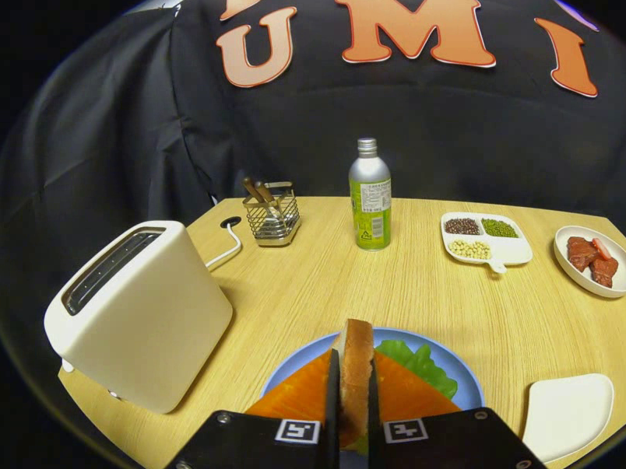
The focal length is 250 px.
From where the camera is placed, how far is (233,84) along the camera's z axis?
67.0 centimetres

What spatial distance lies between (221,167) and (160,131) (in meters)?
0.31

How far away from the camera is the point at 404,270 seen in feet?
1.20

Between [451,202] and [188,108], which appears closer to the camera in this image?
[451,202]

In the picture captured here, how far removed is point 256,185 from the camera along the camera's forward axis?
14.36 inches

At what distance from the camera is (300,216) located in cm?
58.5

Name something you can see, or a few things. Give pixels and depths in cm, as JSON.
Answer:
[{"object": "wooden table", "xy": [315, 287], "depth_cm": 36.6}, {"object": "orange slice", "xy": [304, 397], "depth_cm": 8.6}]

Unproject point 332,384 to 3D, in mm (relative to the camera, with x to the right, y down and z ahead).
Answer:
(6, 77, 96)

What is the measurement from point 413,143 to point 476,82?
0.25 metres

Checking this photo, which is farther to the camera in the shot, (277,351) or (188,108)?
(188,108)

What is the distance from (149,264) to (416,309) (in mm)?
309

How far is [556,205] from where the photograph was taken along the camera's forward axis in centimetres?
44.7

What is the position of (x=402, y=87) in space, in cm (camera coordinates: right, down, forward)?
(19.1, -40.7, 48.3)

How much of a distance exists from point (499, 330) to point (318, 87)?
28.13 inches

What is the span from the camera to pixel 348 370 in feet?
0.36

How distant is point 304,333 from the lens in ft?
0.96

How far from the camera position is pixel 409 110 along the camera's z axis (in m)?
0.51

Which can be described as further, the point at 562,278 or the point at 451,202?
the point at 451,202
